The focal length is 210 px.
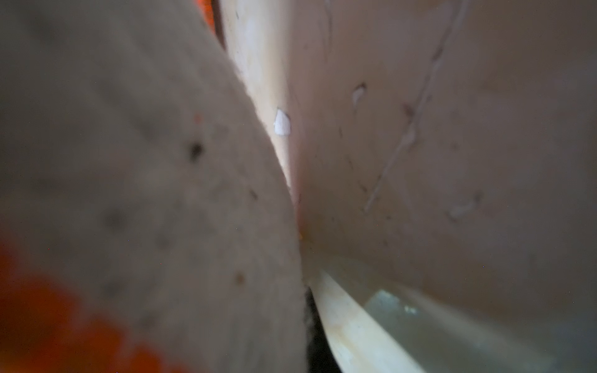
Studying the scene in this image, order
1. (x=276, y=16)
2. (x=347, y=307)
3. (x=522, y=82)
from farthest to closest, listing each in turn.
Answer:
(x=347, y=307)
(x=276, y=16)
(x=522, y=82)

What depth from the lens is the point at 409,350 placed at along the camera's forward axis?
0.07m

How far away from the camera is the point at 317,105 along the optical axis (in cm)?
6.8

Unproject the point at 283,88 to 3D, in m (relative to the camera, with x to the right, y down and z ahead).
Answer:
(-0.003, -0.032, 0.079)

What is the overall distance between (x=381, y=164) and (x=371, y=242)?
27mm

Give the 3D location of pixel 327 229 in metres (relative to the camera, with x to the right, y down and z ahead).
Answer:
(0.015, 0.019, 0.088)

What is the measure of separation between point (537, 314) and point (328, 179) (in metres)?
0.06

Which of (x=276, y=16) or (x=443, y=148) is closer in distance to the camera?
(x=443, y=148)

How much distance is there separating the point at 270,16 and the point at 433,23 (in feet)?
0.18

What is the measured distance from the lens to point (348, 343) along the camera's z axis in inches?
4.27

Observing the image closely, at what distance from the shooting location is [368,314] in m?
0.09

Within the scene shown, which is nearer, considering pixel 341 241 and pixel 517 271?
pixel 517 271

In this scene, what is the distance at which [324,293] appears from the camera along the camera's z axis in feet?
0.36

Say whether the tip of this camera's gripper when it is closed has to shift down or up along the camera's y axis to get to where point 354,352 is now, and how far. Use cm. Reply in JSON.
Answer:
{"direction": "down", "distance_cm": 3.2}

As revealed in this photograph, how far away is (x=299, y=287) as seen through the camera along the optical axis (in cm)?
6.9

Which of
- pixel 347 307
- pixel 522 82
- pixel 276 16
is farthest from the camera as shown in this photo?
pixel 347 307

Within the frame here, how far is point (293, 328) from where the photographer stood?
0.06 meters

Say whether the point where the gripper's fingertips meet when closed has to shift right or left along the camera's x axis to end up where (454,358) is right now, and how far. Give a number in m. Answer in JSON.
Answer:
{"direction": "right", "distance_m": 0.045}

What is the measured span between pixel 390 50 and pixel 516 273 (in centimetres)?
4.9

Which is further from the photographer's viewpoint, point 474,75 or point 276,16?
point 276,16

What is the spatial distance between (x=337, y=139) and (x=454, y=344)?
2.46 inches

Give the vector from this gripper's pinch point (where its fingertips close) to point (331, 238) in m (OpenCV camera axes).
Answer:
(0.016, -0.028, -0.007)

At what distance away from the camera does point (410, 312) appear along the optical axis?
6.6cm

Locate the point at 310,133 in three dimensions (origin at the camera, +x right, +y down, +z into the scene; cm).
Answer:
(0.7, -1.5, 7.5)

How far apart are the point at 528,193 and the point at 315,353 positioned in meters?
0.06

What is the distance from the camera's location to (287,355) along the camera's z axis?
2.24 inches

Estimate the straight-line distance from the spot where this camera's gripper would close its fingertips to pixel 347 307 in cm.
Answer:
2.6
